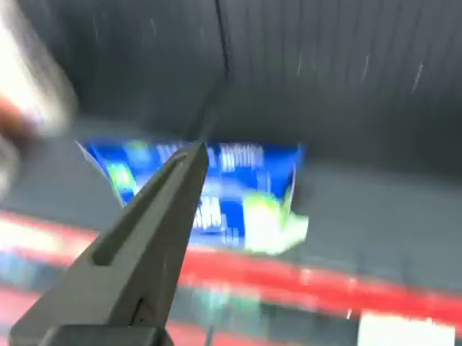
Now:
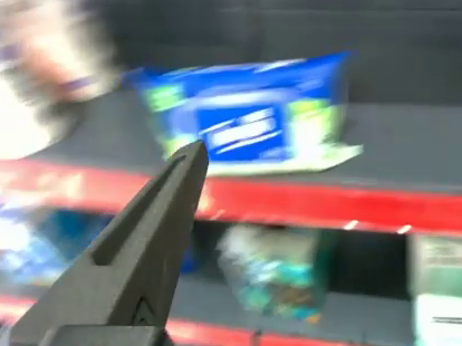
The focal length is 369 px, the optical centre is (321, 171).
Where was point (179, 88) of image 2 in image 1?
[132, 166]
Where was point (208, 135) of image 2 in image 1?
hidden
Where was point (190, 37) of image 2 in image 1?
[154, 45]
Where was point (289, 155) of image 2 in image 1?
[241, 235]
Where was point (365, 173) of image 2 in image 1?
[313, 253]
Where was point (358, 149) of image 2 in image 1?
[311, 221]
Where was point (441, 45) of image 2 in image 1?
[412, 91]
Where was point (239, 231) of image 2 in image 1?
hidden
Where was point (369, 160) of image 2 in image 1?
[319, 236]
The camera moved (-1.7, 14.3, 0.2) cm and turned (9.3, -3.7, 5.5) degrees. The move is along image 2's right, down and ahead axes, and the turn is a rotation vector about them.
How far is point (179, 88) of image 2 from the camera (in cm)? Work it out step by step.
Same point in image 1: (132, 166)
Lens distortion: small
Corrected for the turn = (132, 166) rotated by (-9.3, 3.7, -5.5) degrees = (162, 242)
Shift in y = 242 - 88 = 154 px
Pixels from centre = 242 - 171 = 71 px
Depth = (focal length * move down - pixels from centre * move ahead) / shift = (369 * 14.3 - 71 * 0.2) / 154 = (5276.7 - 14.2) / 154 = 5262.5 / 154 = 34.2 cm
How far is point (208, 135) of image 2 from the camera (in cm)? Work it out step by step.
Same point in image 1: hidden, so can't triangulate
Depth ≈ 34.9 cm
